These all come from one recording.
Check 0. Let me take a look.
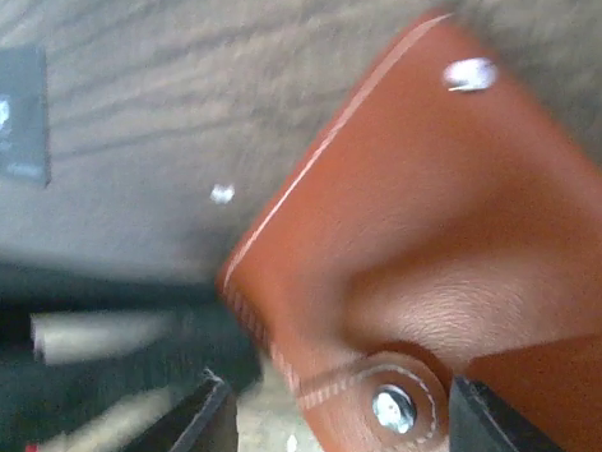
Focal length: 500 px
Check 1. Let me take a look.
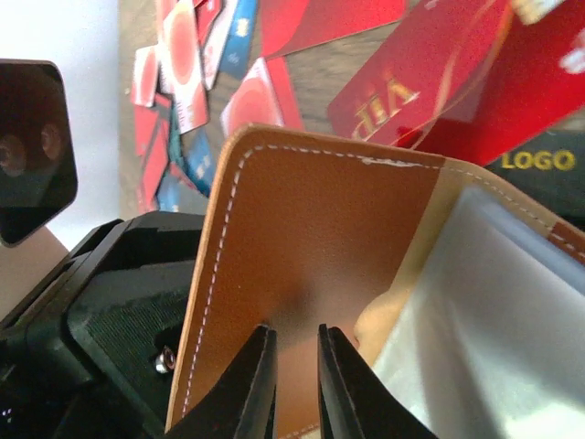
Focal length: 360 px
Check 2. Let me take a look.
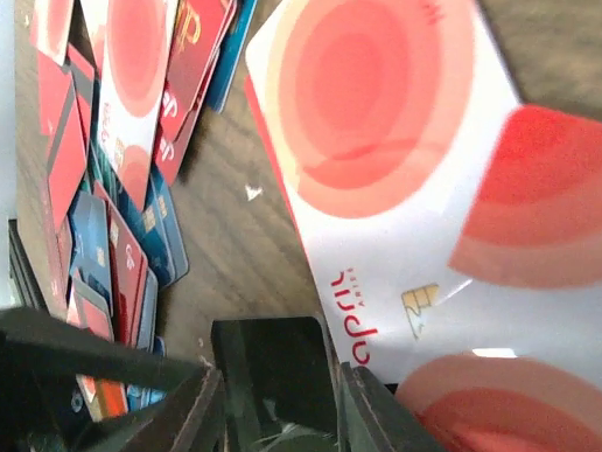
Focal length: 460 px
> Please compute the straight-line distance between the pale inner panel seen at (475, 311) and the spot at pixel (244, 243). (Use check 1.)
About 6.3 cm
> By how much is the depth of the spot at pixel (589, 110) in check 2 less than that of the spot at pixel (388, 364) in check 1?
5.4 cm
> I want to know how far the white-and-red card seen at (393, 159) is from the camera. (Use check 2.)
About 8.5 cm
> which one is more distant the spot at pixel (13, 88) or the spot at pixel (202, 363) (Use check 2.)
The spot at pixel (13, 88)
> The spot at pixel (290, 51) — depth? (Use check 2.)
About 10.3 cm
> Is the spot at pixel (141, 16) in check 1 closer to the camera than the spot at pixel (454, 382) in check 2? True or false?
False
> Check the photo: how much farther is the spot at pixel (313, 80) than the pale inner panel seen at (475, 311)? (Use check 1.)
About 5.7 cm
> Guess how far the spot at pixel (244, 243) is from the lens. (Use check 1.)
About 7.5 cm
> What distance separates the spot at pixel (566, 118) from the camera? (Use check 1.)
About 8.0 cm
